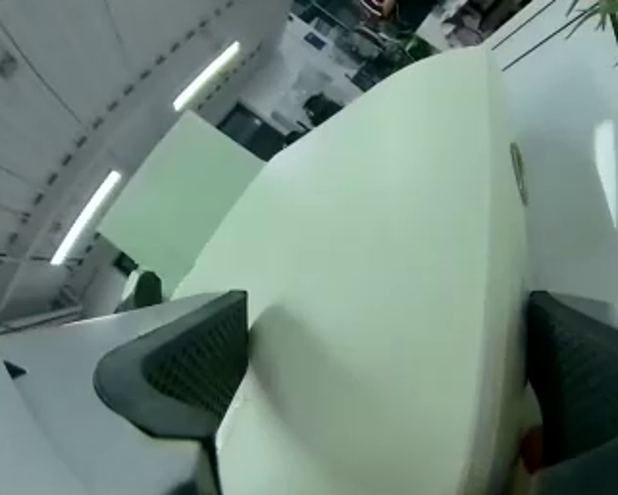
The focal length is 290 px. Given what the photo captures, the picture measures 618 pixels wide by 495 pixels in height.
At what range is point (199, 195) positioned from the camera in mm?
461

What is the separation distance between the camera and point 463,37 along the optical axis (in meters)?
1.761

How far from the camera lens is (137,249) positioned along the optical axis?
1.511 ft

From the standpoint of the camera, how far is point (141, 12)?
197.4 centimetres

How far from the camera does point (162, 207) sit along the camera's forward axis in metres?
0.456

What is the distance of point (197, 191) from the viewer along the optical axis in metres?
0.460

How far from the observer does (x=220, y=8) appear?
9.281 ft

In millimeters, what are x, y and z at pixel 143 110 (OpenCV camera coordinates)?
(-1912, -1364, 2940)

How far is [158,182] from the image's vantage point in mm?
450

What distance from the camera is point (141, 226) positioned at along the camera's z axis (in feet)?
1.501

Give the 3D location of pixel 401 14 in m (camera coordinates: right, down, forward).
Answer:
(0.750, -2.064, 1.965)

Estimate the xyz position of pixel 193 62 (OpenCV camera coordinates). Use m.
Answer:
(-1.588, -2.188, 3.217)
